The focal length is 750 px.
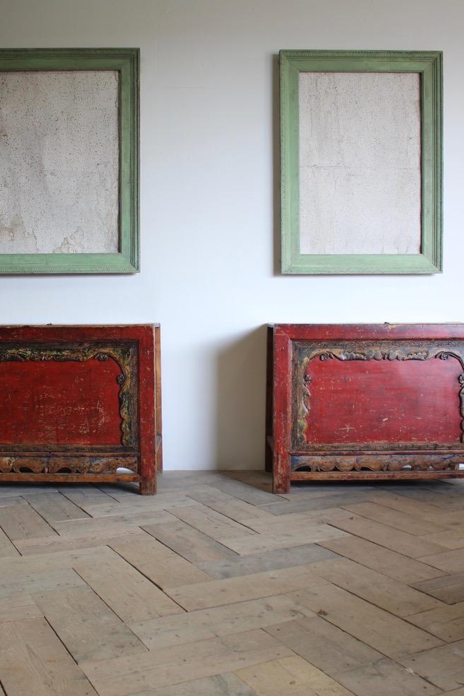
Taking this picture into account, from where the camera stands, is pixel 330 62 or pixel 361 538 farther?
pixel 330 62

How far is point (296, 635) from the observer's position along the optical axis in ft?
5.86

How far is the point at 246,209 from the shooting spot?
11.8 ft

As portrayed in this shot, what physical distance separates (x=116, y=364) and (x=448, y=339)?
1.42 metres

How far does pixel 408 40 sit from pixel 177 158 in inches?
49.1

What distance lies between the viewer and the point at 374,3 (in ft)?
11.9

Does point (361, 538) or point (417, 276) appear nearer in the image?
point (361, 538)

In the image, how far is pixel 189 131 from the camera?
3.58 meters

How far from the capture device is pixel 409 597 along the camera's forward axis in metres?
2.02

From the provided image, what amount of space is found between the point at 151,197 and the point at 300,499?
1.57 m

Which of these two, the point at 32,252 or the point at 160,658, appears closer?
the point at 160,658

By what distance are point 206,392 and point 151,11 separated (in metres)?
1.83

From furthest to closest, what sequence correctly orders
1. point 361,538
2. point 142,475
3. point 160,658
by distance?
point 142,475, point 361,538, point 160,658

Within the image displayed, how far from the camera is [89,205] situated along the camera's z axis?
3530mm

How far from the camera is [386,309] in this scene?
3659mm

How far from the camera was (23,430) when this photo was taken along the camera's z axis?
3.18 meters

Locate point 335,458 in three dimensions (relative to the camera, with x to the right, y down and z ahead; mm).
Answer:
(442, 473, 3199)

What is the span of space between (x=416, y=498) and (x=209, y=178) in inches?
68.8

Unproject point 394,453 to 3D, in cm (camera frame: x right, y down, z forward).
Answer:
(69, 45, 322)

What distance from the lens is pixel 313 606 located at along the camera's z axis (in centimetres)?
196

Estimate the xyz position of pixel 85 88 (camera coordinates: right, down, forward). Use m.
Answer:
(-0.69, -1.22, 3.53)

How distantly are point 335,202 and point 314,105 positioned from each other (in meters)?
0.47

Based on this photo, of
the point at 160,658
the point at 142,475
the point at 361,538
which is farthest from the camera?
the point at 142,475
